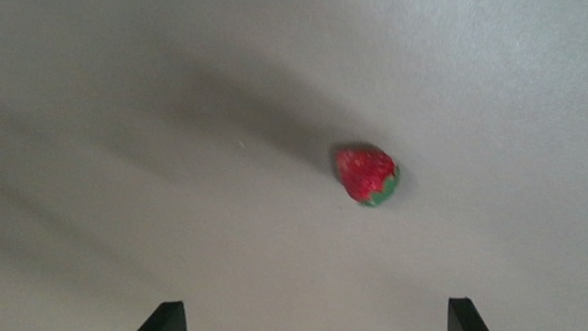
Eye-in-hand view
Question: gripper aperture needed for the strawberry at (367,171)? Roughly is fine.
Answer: Approx. 3 centimeters.

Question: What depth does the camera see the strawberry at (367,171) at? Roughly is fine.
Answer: Approx. 25 centimeters.

